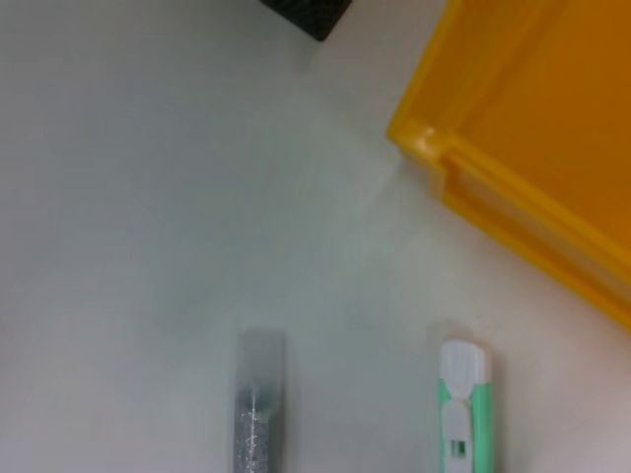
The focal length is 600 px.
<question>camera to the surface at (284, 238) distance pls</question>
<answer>The camera sees the surface at (284, 238) at a depth of 20.1 cm.</answer>
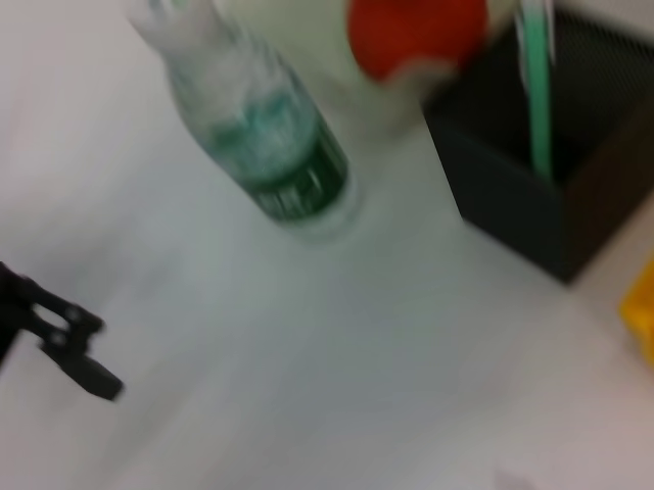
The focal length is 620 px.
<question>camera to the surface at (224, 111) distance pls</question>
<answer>The camera sees the surface at (224, 111) at a depth of 27.4 cm.</answer>
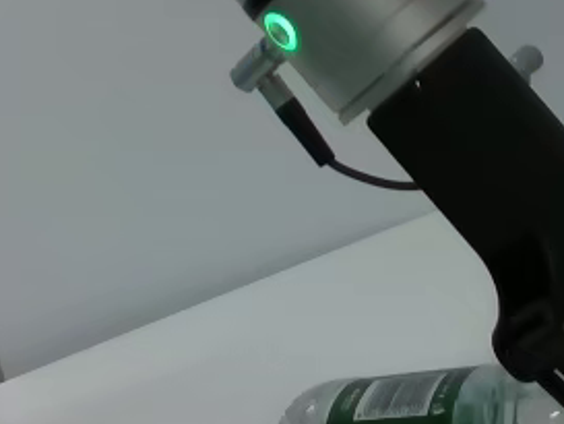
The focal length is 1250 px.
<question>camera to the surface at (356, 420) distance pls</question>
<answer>The camera sees the surface at (356, 420) at a depth of 44.5 cm.</answer>
